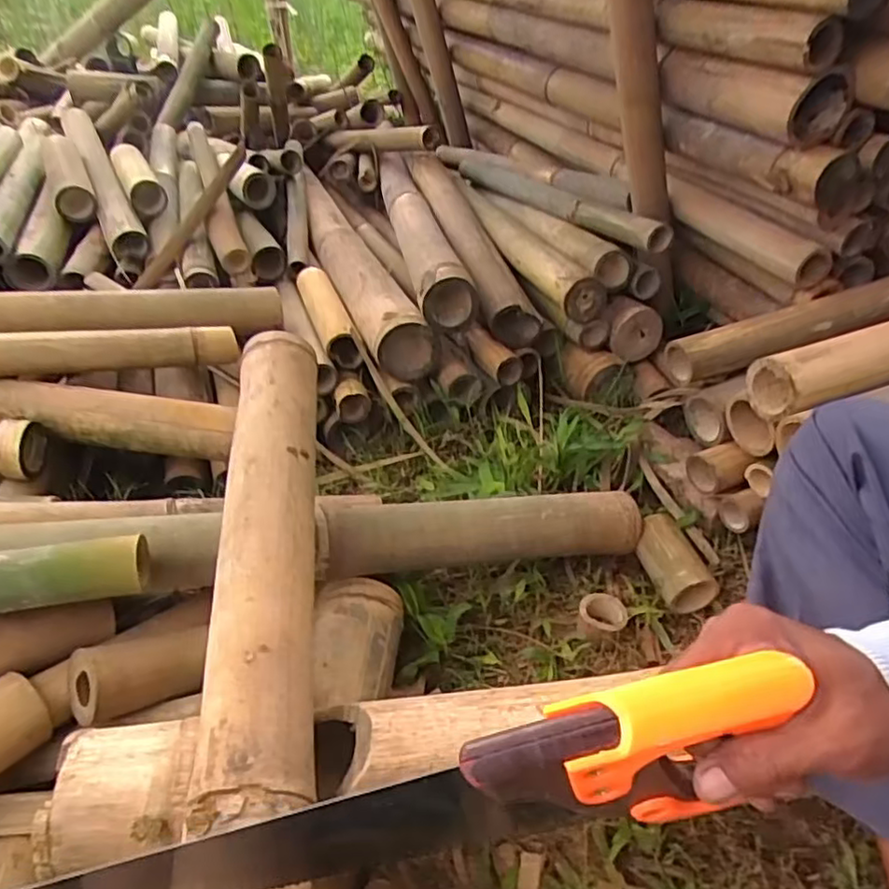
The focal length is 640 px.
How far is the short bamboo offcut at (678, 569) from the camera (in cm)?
70.4
